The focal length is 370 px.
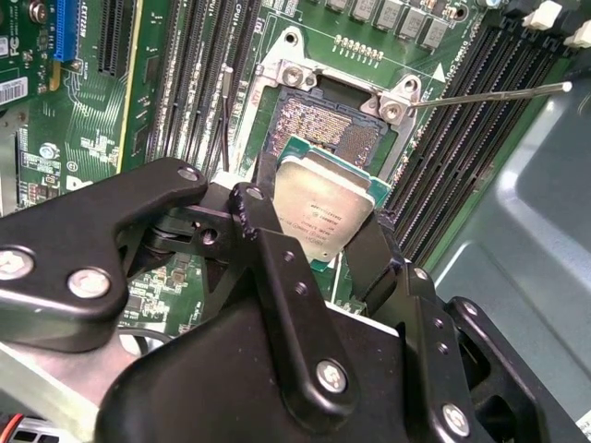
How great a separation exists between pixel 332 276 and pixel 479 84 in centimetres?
12.3

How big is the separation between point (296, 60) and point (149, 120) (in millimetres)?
68

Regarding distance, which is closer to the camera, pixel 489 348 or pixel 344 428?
pixel 344 428

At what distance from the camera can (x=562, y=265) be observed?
5.47 inches

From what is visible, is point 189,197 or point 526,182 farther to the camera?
point 526,182

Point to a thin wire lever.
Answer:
(489,95)

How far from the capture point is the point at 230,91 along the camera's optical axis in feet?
0.523

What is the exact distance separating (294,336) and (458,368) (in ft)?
0.134

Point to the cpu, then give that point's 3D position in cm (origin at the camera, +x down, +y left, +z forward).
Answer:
(322, 210), at (-0.3, -1.1, 14.5)

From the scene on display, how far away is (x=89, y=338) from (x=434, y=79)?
160mm

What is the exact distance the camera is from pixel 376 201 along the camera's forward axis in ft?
0.480

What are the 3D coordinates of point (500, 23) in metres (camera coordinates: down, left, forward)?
(-0.074, -0.078, 0.136)

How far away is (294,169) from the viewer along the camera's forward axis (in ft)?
0.447

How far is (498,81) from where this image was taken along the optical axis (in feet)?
0.523

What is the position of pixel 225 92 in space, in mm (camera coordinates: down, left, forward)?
(-56, 30, 159)

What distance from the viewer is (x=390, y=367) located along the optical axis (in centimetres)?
7.9

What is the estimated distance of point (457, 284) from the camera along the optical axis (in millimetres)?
194

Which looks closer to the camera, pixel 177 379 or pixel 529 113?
pixel 177 379

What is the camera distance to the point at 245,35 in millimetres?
148
